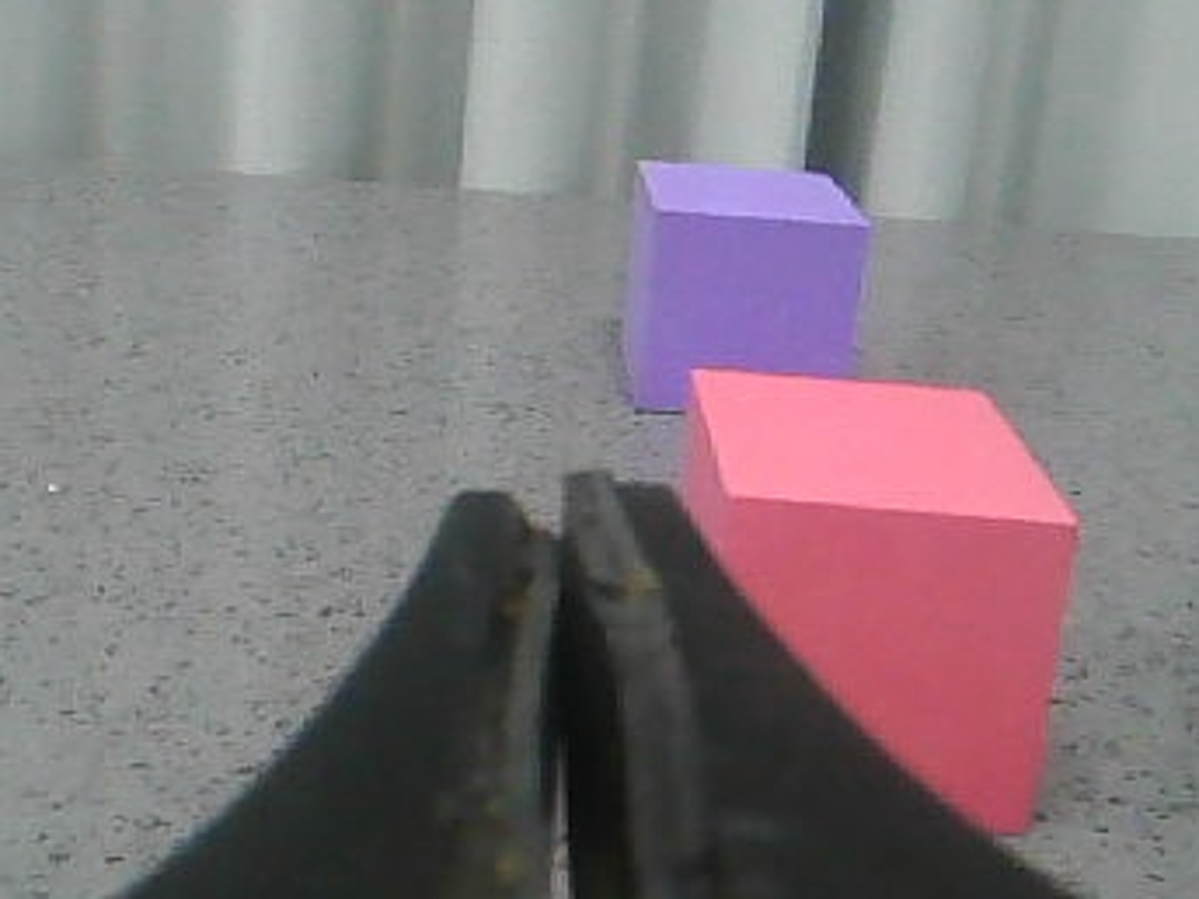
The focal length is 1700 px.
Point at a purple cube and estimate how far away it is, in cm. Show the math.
Location: (747, 256)
Edge pixels: (628, 283), (857, 301)
Span in the image = √((857 - 628)² + (301 - 283)²) = 230 px
True span ≈ 6.5 cm
Distance from the camera = focal length × true span / span in the image = 1700 × 6.5 / 230 = 48.0 cm
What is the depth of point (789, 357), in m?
0.484
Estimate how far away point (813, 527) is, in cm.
28.8
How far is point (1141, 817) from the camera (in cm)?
31.3
